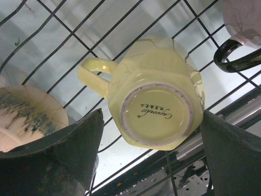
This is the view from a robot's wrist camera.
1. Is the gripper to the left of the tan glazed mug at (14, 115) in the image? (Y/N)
N.
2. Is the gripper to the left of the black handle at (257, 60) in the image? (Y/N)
Y.
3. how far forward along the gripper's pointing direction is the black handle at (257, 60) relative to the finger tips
3.4 cm.
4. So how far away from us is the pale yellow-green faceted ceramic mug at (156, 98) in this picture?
11.3 cm.
